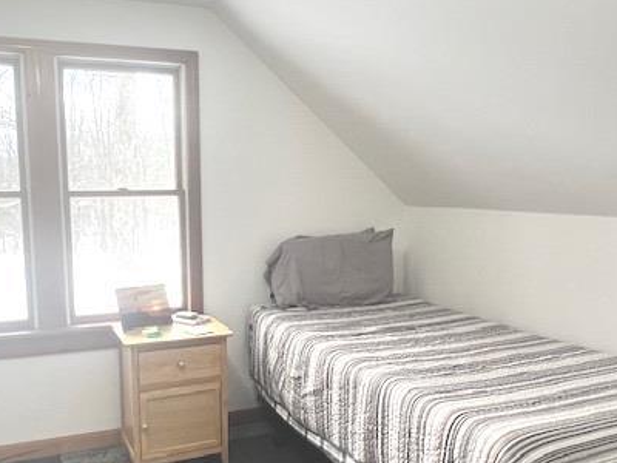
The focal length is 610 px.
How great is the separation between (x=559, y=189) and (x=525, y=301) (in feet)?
2.00

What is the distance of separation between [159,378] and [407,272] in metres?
1.75

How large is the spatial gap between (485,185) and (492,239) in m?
0.32

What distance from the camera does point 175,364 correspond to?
8.86 feet

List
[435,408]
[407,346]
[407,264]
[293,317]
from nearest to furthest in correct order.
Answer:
[435,408] < [407,346] < [293,317] < [407,264]

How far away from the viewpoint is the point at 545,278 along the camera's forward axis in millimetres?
2859

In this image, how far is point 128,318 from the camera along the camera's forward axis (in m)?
2.85

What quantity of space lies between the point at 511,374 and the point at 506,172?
3.15 feet

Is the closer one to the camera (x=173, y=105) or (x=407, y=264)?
(x=173, y=105)

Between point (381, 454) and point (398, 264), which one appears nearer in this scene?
point (381, 454)

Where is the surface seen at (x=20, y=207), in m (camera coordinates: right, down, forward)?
(-1.39, -0.12, 2.84)

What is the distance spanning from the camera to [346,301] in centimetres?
328

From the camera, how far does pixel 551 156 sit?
2.45 m

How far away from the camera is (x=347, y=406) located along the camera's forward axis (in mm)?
2258

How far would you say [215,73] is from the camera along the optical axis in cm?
319

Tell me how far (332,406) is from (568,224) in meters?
1.31

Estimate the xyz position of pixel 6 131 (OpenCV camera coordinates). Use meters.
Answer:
(-1.44, -0.48, 2.81)

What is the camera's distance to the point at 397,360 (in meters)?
2.32

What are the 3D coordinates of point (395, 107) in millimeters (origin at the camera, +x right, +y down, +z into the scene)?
(392, -564, 2864)

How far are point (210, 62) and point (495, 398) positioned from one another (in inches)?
85.4

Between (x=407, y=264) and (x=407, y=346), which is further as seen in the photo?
(x=407, y=264)

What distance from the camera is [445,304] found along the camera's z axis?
3491 millimetres

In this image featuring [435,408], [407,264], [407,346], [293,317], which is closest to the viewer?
[435,408]
